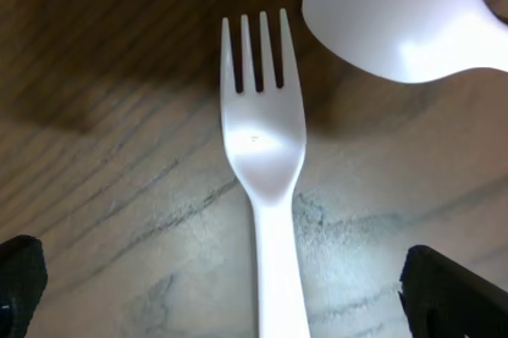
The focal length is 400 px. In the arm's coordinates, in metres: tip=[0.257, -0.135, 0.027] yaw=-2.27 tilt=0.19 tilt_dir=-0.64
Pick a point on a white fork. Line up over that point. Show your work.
White fork: pixel (263, 148)
Spot straight below the gripper: (221, 203)
Gap right in the picture ~ 0.012 m
Gap up in the picture ~ 0.021 m
Picture right, in the arm's axes = (cos(yaw), sin(yaw)) = (cos(-2.27), sin(-2.27)) = (-0.644, -0.765)
Picture up, in the arm's axes = (-sin(yaw), cos(yaw)) = (0.765, -0.644)
Move = gap right * picture right + gap up * picture up = 0.012 * (-0.644, -0.765) + 0.021 * (0.765, -0.644) = (0.008, -0.023) m
Target = tip + move = (0.257, -0.135) + (0.008, -0.023) = (0.265, -0.158) m
Distance to move = sqrt(0.008**2 + (-0.023)**2) = 0.024 m
Lined up to begin with (within 0.02 m)? 0.024 >= 0.02, so no
